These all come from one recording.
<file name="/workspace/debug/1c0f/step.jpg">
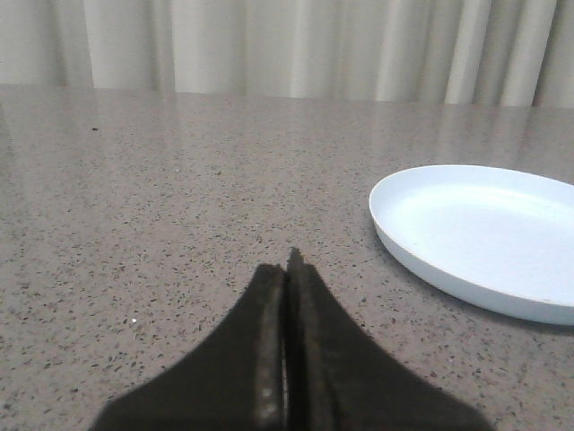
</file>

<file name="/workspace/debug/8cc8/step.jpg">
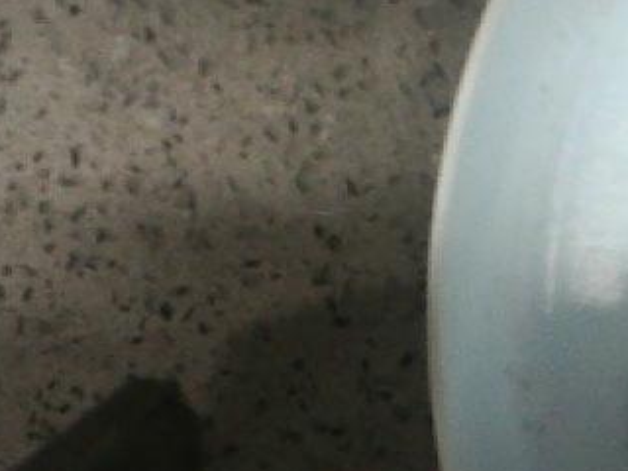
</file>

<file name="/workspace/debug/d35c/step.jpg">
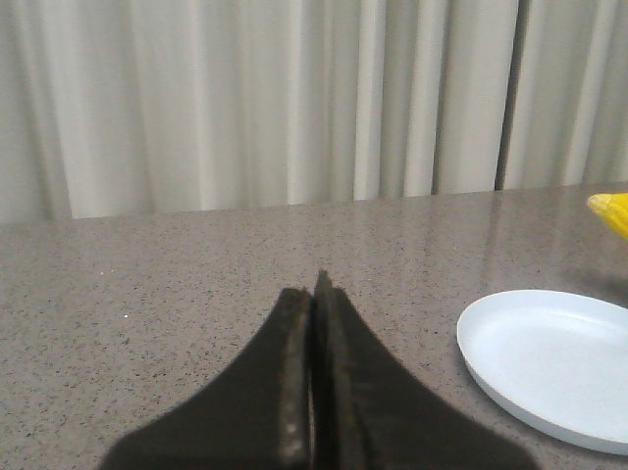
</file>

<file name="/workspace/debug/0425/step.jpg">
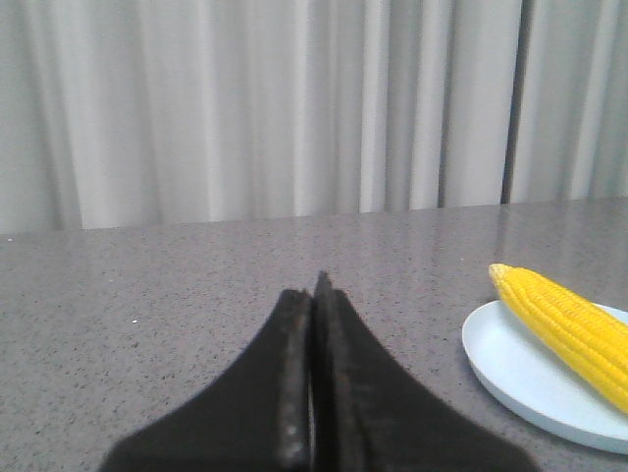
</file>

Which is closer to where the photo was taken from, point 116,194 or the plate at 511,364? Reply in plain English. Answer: It looks like the plate at 511,364 is nearer.
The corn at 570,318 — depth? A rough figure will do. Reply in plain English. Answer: It's about 37 cm away.
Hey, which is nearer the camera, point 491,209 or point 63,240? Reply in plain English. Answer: It looks like point 63,240 is nearer.
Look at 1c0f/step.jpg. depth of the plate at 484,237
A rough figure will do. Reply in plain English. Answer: Roughly 31 cm from the viewpoint.
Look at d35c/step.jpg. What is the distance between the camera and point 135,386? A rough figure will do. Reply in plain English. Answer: Close to 37 cm.
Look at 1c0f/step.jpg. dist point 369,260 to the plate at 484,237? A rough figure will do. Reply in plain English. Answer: It's about 9 cm.
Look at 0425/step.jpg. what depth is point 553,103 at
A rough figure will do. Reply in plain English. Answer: The depth is 79 cm.
